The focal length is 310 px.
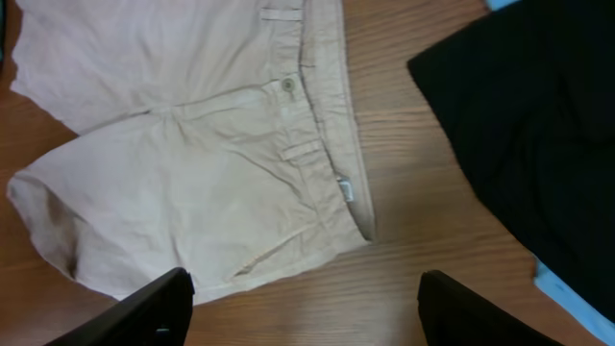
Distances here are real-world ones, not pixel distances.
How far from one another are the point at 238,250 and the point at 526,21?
16.87 inches

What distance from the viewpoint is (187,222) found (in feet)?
1.483

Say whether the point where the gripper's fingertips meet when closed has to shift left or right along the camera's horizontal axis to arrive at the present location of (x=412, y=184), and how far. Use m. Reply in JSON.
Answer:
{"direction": "right", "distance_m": 0.132}

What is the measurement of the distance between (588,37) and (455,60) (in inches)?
4.71

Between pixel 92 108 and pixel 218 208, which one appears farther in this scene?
pixel 92 108

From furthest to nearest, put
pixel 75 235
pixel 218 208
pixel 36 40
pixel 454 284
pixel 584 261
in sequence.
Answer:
pixel 36 40 → pixel 75 235 → pixel 218 208 → pixel 584 261 → pixel 454 284

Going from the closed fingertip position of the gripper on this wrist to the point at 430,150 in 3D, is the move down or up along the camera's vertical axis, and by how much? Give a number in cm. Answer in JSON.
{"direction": "up", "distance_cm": 6.0}

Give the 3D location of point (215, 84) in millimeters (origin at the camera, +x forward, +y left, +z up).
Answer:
(439, 125, 124)

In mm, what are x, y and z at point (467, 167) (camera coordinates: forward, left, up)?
(360, -189, 5)

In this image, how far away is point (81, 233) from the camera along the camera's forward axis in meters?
0.490

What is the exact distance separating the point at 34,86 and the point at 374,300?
0.637 m

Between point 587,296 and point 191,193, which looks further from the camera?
point 191,193

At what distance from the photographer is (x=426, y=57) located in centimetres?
36.6

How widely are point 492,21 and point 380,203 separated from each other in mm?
238

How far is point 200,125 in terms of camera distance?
44.8 centimetres

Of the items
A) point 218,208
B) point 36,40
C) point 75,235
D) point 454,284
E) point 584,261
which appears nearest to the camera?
point 454,284

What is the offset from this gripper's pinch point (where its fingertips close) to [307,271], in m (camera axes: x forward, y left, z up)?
(0.322, -0.003, -0.099)

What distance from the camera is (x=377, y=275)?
1.296 feet

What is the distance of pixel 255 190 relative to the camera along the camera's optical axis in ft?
1.395

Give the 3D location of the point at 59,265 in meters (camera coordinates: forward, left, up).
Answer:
(0.453, 0.360, -0.138)

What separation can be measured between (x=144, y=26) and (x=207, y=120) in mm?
178

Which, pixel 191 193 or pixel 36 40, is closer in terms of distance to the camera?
pixel 191 193

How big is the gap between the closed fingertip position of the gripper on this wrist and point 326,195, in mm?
304

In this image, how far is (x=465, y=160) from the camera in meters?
0.360

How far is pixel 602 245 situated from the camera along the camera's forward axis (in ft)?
1.023

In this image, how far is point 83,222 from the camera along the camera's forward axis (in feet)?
1.636

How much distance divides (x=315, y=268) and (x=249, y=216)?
0.368ft
